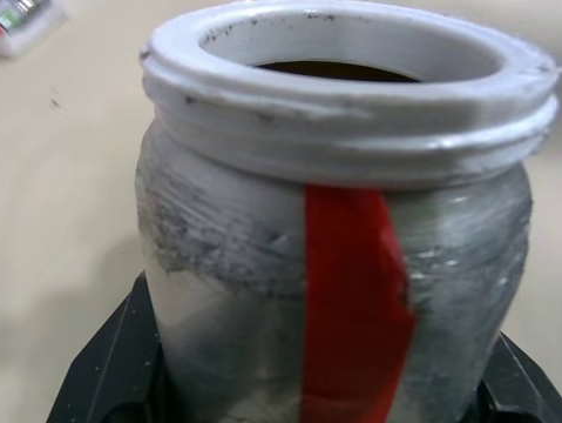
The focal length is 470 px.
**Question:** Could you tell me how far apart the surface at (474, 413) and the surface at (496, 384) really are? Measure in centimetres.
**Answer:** 0.5 cm

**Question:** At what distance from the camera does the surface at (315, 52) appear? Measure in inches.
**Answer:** 2.8 in

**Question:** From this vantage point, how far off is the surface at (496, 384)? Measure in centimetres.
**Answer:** 6.2 cm

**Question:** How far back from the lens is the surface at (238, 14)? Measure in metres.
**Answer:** 0.065 m

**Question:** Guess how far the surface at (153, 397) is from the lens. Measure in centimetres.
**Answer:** 5.8 cm

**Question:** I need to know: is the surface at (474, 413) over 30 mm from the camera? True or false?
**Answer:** true

